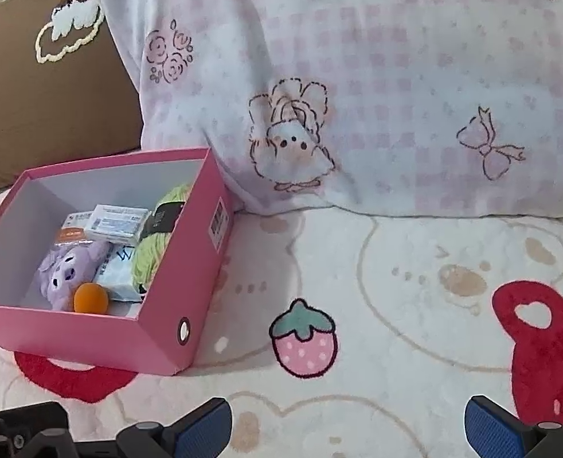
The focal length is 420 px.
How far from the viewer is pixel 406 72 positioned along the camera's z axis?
396mm

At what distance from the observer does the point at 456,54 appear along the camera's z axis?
375mm

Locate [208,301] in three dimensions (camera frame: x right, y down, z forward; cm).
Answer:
(-7.3, 6.9, 42.1)

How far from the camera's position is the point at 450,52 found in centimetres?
37.6

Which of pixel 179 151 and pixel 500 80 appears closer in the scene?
pixel 500 80

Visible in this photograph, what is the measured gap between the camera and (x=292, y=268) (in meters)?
0.43

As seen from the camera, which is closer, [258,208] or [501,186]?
[501,186]

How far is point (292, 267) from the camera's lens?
430 mm

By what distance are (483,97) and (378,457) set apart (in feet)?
1.12

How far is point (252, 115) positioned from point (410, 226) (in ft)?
0.66

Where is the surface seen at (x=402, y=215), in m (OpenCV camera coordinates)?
(0.126, -0.016, 0.442)

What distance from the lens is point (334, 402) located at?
0.33 meters

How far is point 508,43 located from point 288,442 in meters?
0.41

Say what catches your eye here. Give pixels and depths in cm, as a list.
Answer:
- purple plush toy (68, 267): 44.5 cm
- pink checked pillow (406, 63): 39.5 cm
- cream blanket (406, 283): 39.0 cm
- green yarn ball (149, 253): 40.2 cm
- orange ball (90, 299): 41.9 cm
- pink box (81, 337): 34.4 cm

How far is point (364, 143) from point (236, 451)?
31.2cm

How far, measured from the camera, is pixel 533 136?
1.193 ft

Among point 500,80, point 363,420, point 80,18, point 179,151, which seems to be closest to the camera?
point 363,420

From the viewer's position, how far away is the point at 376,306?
0.38 meters
